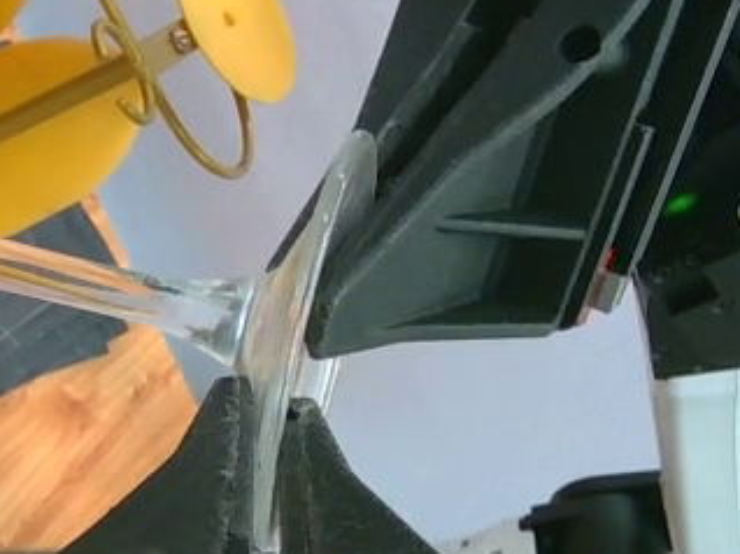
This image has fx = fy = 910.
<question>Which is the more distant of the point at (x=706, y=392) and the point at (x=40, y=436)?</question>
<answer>the point at (x=40, y=436)</answer>
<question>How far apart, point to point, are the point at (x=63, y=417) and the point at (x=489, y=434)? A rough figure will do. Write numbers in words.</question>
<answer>thirty-nine centimetres</answer>
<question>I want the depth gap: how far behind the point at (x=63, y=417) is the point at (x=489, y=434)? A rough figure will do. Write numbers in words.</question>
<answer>eighteen centimetres</answer>
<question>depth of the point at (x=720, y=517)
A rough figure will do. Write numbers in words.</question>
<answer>forty-three centimetres</answer>
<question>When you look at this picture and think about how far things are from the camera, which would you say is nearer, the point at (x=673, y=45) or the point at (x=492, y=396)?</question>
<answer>the point at (x=673, y=45)</answer>
